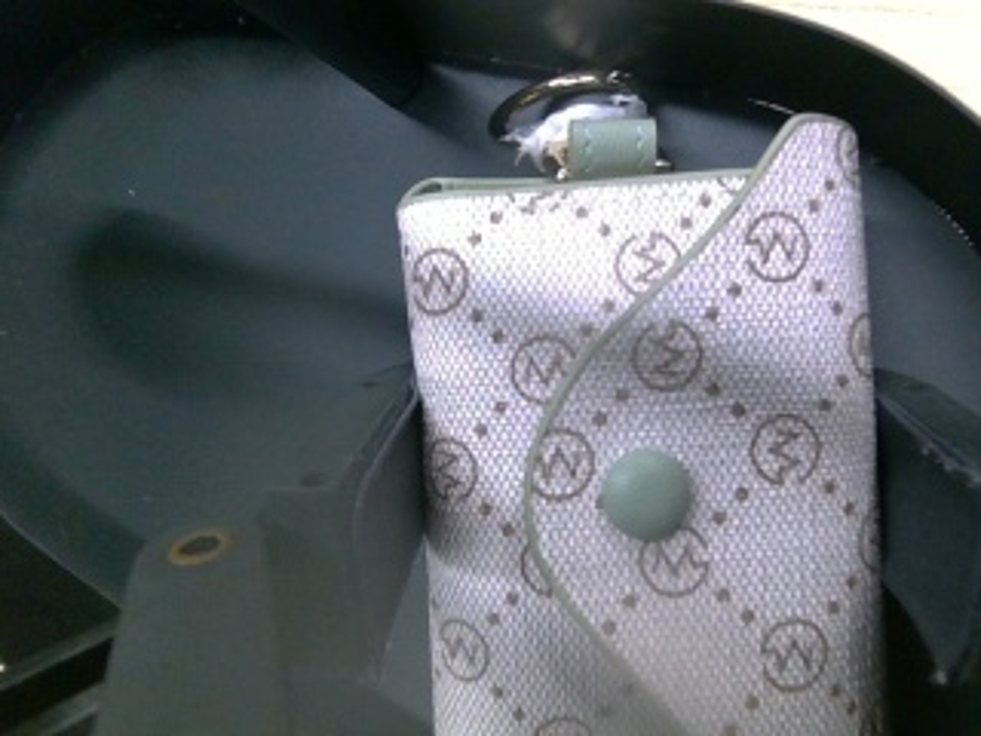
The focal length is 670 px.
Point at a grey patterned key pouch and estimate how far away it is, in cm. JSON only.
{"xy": [642, 311], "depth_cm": 7.9}
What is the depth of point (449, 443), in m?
0.09
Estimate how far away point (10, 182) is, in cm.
19.8
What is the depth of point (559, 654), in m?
0.08
